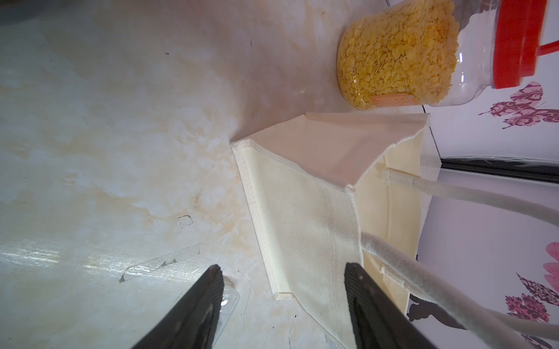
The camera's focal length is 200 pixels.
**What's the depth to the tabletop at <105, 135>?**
15.4 centimetres.

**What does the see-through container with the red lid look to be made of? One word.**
Plastic

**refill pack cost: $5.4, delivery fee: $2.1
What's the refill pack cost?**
$5.4

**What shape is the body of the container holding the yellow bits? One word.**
Cylindrical

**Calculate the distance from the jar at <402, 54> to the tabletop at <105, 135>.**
31.8 centimetres.

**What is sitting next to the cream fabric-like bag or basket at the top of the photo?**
A clear jar with a red lid and yellow pieces inside is next to it.

